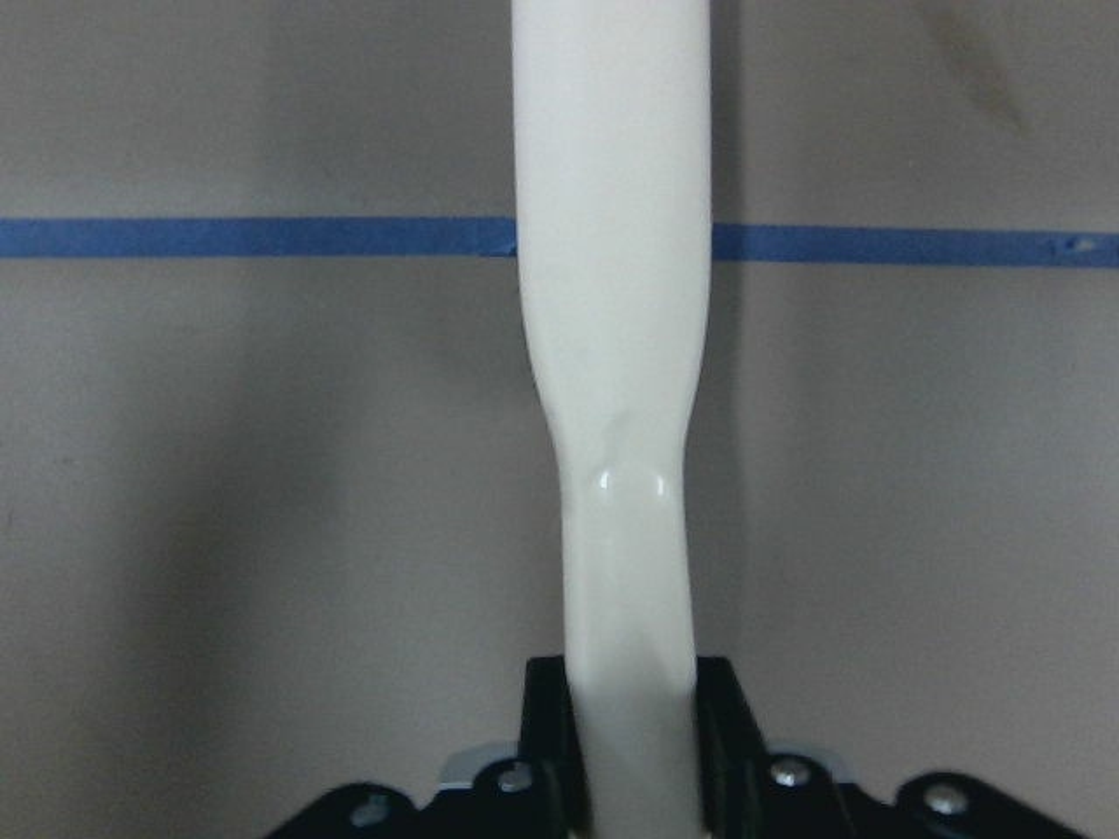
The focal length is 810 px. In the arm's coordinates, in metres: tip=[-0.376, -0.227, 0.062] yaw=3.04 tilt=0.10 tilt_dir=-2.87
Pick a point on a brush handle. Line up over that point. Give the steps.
Brush handle: pixel (612, 74)
Spot straight below the gripper: (627, 713)
Offset right in the picture ≈ -0.001 m
Offset up in the picture ≈ 0.121 m
Picture right, in the arm's axes = (cos(yaw), sin(yaw)) = (cos(3.04), sin(3.04)) = (-0.995, 0.101)
Picture up, in the arm's axes = (-sin(yaw), cos(yaw)) = (-0.101, -0.995)
Move = offset right × picture right + offset up × picture up = -0.001 × (-0.995, 0.101) + 0.121 × (-0.101, -0.995) = (-0.011, -0.120) m
New position = tip + move = (-0.376, -0.227) + (-0.011, -0.120) = (-0.387, -0.347) m
Distance to move = √((-0.011)² + (-0.120)²) = 0.121 m
Lined up already (within 0.02 m)? 0.121 ≥ 0.02, so no
